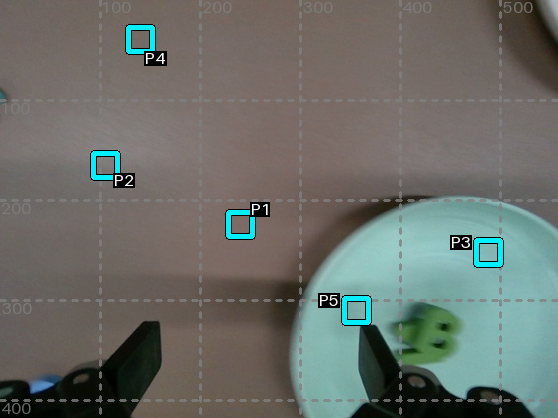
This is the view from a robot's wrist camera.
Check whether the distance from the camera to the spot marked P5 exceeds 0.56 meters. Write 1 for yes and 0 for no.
0

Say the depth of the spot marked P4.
0.210 meters

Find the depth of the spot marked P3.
0.222 meters

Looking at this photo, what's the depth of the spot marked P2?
0.218 meters

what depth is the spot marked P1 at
0.225 meters

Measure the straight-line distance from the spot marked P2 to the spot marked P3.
0.258 meters

